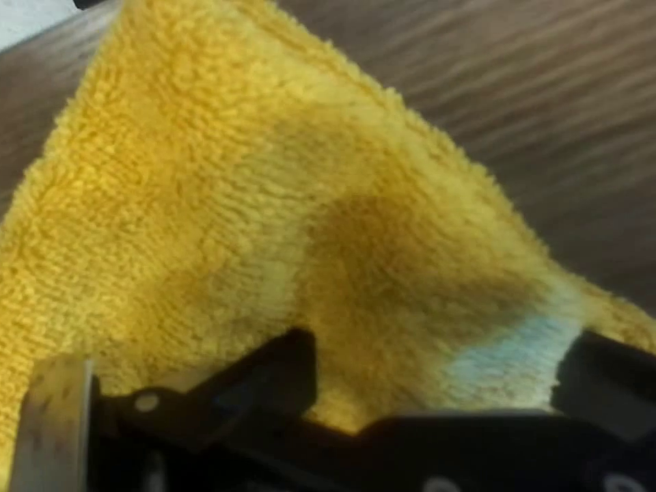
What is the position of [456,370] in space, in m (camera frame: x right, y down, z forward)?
(0.031, 0.030, 0.122)

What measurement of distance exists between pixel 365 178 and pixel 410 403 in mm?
51

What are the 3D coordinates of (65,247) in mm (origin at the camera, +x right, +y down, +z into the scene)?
(-63, 0, 121)

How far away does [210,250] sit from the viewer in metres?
0.12

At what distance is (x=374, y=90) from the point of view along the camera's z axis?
0.12 metres

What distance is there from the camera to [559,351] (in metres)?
0.12

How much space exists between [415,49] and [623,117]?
0.176 ft

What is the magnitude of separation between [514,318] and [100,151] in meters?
0.10

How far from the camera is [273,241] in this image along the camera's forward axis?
0.12m

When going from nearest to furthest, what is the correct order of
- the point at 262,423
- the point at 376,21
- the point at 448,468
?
1. the point at 448,468
2. the point at 262,423
3. the point at 376,21

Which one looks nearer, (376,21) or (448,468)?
(448,468)

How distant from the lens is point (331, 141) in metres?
0.11

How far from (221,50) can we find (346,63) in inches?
1.14

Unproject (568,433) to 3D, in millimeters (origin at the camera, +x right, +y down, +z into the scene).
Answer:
(38, 30, 79)

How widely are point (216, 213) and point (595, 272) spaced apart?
0.10 meters

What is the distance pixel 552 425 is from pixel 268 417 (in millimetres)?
50

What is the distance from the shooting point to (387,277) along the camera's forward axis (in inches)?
4.68

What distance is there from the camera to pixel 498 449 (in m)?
0.09

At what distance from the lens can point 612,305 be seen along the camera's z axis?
0.13m

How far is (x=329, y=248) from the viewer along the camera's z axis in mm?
122

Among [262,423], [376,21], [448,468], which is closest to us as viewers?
[448,468]

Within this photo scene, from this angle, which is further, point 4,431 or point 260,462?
point 4,431
